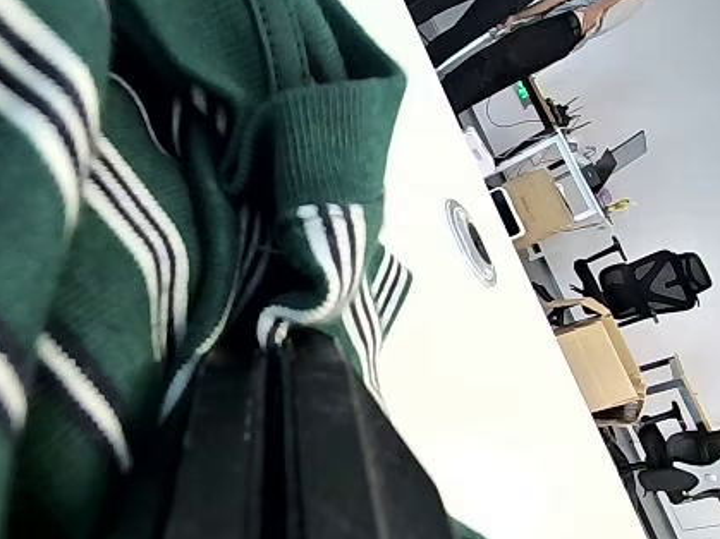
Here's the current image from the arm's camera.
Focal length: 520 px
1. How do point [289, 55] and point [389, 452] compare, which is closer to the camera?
Point [389, 452] is closer to the camera.
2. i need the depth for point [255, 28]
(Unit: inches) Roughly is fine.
About 4 inches.
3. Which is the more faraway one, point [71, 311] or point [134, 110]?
I'd go with point [134, 110].
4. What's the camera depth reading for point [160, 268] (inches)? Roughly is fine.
Looks like 3 inches.
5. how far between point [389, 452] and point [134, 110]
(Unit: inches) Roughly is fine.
approx 3 inches
